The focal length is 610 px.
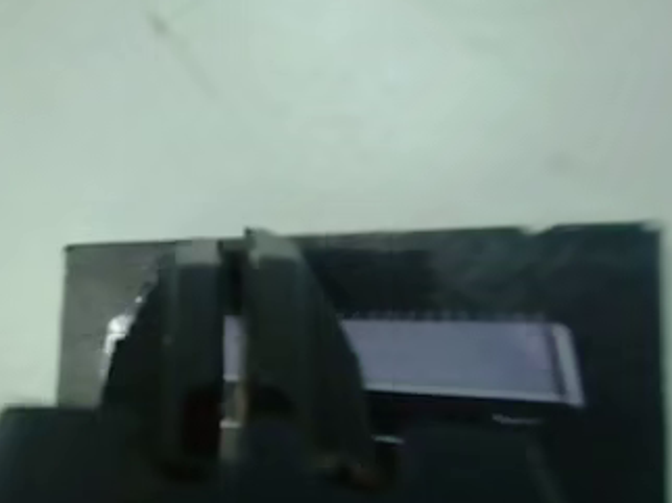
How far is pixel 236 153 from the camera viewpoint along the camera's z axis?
0.504ft

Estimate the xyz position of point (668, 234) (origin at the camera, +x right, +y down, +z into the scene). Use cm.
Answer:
(6.1, -0.3, 12.7)

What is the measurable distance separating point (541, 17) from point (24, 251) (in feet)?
0.46

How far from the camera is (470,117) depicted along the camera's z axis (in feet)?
0.46

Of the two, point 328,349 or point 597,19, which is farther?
point 597,19

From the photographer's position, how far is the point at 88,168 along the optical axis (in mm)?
164

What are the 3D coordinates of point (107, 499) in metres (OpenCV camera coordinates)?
(-0.018, 0.020, 0.046)

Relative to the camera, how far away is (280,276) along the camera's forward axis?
0.283 feet

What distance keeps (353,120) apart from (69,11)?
9.4 cm

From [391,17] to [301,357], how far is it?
10.1cm

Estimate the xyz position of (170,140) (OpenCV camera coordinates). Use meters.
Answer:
(-0.043, -0.029, 0.159)

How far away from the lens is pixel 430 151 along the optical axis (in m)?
0.14

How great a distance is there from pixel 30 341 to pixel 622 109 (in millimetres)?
150

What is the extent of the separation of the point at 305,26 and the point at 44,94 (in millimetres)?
79

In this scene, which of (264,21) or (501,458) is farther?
(264,21)

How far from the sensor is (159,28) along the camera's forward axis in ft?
0.54

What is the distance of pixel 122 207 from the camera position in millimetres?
158

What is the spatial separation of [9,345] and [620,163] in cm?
15.4

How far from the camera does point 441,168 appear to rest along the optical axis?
14.0 centimetres

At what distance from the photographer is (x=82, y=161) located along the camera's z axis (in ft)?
0.54
